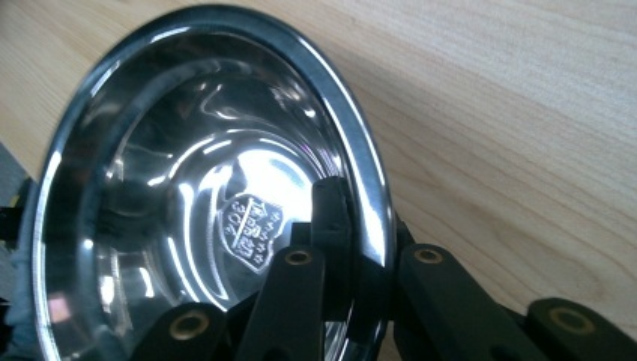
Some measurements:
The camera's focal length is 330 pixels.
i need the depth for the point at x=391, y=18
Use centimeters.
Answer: 12.4 cm.
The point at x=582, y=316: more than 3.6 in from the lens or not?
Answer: No.
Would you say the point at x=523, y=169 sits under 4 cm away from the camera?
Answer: No.
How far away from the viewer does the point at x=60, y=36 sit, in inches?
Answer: 8.1 in.
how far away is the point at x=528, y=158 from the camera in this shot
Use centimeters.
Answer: 10.2 cm.
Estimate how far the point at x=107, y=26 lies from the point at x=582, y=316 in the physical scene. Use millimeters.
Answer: 243 mm.
